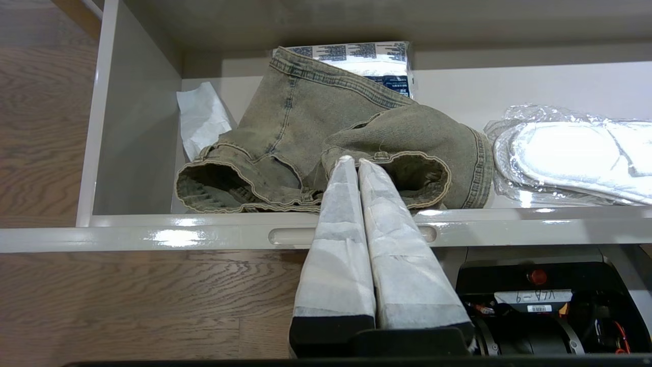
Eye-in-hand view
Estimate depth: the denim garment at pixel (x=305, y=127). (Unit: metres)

0.450 m

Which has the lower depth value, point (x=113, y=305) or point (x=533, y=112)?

Point (x=533, y=112)

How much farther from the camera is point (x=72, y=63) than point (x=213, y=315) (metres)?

0.168 m

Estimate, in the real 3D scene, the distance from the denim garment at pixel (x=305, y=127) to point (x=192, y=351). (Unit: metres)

0.679 m

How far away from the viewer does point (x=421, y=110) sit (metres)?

0.388 m

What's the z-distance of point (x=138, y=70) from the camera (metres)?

0.397 m

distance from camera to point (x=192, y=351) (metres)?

0.818 m

